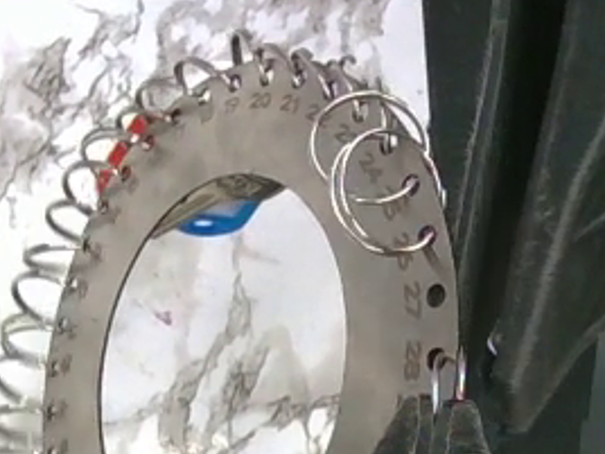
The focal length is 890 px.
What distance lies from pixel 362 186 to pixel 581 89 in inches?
1.78

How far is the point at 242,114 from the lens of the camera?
0.200m

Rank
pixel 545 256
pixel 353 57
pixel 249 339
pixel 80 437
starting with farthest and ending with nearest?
pixel 353 57
pixel 249 339
pixel 80 437
pixel 545 256

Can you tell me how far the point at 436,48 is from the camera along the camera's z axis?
17.4 centimetres

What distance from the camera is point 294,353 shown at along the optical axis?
0.471 m

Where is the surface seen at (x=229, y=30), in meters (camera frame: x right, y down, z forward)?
(-0.040, -0.113, 0.544)

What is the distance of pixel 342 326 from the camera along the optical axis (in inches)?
19.35

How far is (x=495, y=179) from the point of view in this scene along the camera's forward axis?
0.169 m

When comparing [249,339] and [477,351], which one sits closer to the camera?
[477,351]

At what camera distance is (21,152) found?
0.451m

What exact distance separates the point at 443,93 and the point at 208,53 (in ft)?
1.232

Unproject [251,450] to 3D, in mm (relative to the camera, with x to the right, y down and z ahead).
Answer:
(-24, 109, 436)

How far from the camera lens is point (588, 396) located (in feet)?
1.817

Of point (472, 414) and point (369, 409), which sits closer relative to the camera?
point (472, 414)

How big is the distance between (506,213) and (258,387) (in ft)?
0.976

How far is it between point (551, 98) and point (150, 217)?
101 mm

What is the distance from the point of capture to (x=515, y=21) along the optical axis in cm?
17.3

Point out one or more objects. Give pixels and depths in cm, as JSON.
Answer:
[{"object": "flat metal disc", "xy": [402, 285], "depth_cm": 16.2}]
